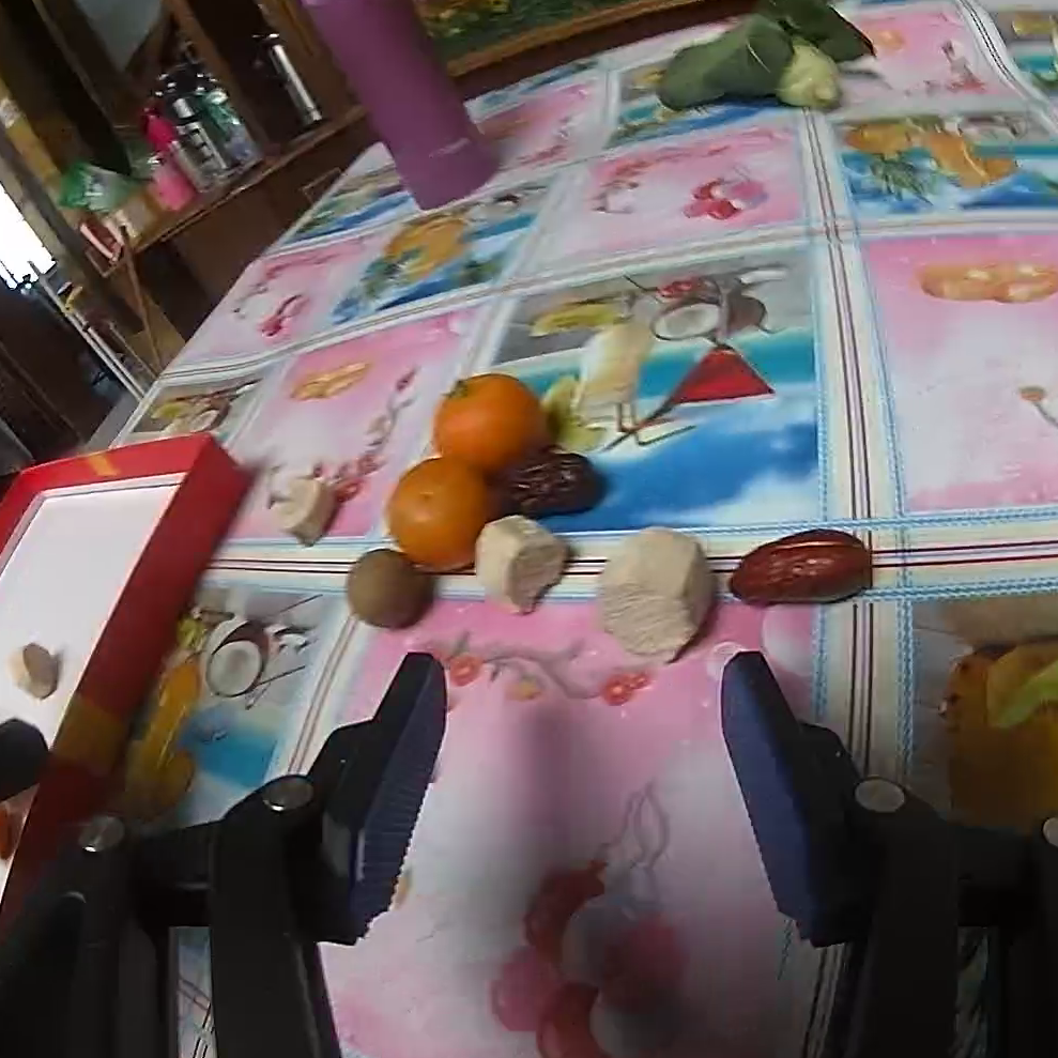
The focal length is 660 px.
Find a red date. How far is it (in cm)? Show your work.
Pixel: (802, 567)
Endpoints: (800, 532), (801, 606)
Apparent span = sqrt((801 - 800)**2 + (606 - 532)**2) = 74 px
Actual span ~ 1.7 cm
Distance = focal length * actual span / apparent span = 660 * 1.7 / 74 = 15.2 cm
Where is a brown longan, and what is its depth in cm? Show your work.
Pixel: (387, 588)
Endpoints: (351, 568), (422, 616)
Apparent span = sqrt((422 - 351)**2 + (616 - 568)**2) = 86 px
Actual span ~ 2.5 cm
Distance = focal length * actual span / apparent span = 660 * 2.5 / 86 = 19.2 cm
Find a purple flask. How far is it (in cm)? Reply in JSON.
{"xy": [396, 67], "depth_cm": 34.7}
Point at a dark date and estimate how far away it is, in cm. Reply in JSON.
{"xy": [546, 485], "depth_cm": 18.6}
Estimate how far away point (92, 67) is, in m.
1.35
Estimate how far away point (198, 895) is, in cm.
6.1
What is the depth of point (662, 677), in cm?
14.8
